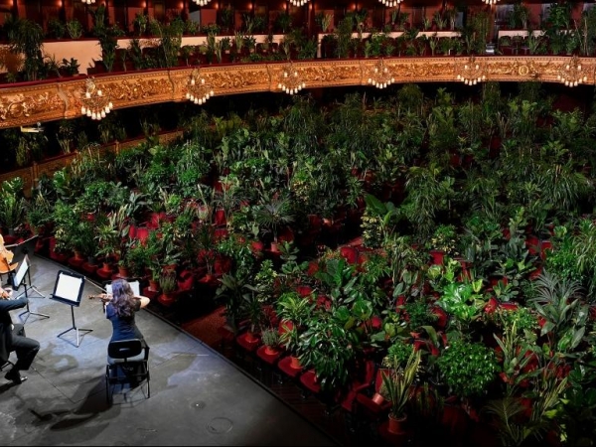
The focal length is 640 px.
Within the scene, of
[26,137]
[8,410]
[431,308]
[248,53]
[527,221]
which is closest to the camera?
[8,410]

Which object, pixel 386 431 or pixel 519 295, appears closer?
pixel 386 431

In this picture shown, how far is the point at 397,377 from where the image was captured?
658cm

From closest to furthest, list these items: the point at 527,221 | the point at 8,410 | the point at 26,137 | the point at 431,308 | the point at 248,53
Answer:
1. the point at 8,410
2. the point at 431,308
3. the point at 527,221
4. the point at 26,137
5. the point at 248,53

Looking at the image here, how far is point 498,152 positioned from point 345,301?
30.4ft

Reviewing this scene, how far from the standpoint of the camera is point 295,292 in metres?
8.20

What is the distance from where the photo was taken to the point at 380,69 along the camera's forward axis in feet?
68.7

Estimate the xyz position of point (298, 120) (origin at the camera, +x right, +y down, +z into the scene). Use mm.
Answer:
(10, -2679, 16770)

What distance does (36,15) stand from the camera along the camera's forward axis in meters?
16.1

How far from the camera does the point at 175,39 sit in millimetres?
16275

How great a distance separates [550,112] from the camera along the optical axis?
1888cm

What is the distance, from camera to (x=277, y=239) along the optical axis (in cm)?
1149

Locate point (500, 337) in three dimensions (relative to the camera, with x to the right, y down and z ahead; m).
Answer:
(2.47, 1.39, 7.93)

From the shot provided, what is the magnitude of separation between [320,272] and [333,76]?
42.2 ft

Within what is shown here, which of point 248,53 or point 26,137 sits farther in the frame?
point 248,53

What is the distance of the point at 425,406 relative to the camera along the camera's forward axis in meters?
6.47

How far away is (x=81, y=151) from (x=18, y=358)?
8.63 meters

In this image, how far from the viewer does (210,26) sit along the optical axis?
19.2m

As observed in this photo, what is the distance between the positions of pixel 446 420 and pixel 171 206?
6.74 metres

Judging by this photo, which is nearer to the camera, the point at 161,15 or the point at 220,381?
the point at 220,381

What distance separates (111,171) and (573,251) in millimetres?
9056

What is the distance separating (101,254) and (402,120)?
1058cm

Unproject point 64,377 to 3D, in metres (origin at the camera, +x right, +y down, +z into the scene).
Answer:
(-2.58, 1.70, 7.04)
